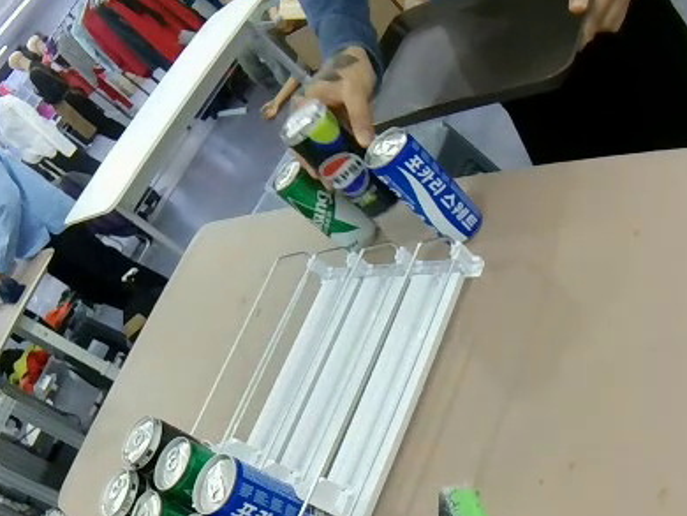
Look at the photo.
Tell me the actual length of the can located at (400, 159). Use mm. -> 138 millimeters
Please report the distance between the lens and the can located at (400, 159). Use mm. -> 579 millimeters
